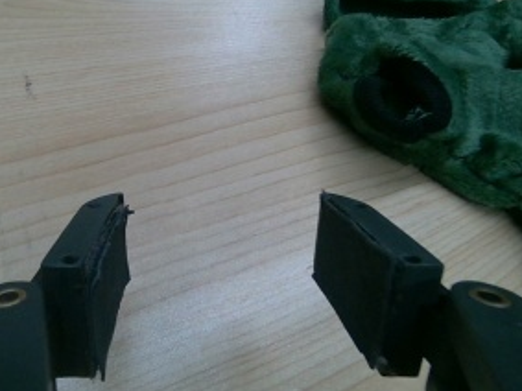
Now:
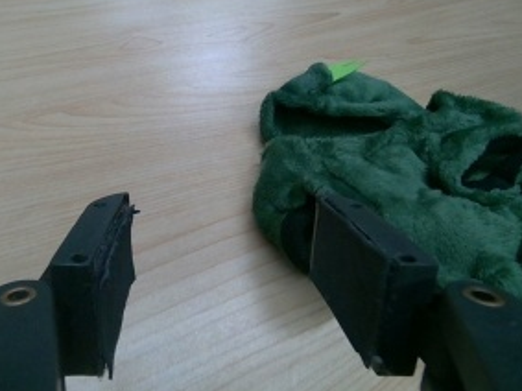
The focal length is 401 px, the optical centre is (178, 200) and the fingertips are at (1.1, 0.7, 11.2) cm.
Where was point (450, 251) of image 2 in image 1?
out of view
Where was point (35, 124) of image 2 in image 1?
out of view
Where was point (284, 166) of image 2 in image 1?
[354, 42]
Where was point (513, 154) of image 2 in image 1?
out of view
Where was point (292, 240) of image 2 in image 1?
[364, 102]
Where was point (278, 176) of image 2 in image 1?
[347, 49]
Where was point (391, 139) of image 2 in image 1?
[470, 23]
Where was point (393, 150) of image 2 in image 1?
[472, 34]
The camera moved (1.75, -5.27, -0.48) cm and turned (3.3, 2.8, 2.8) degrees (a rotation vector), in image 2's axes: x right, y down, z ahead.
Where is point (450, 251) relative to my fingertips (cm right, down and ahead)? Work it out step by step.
Match in image 1: out of view, so can't triangulate
Depth ≈ 17.9 cm
Right of the camera ≈ 12.3 cm
Down from the camera ≈ 2.3 cm
From the fingertips = (right, down, depth) − fingertips = (12.3, 2.3, 17.9) − (1.1, 0.7, 11.2) = (11.2, 1.6, 6.7) cm
Between the fingers? no
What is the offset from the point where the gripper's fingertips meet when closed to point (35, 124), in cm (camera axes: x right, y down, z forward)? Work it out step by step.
Match in image 1: out of view, so can't triangulate
Depth ≈ 22.7 cm
Right of the camera = (x − centre x) × depth / focal length = (35 − 178) × 22.7 / 401 = -8.1 cm
Down from the camera = (y − centre y) × depth / focal length = (124 − 200) × 22.7 / 401 = -4.3 cm
From the fingertips = (right, down, depth) − fingertips = (-8.1, -4.3, 22.7) − (1.1, 0.7, 11.2) = (-9.2, -5.0, 11.5) cm
Between the fingers? no
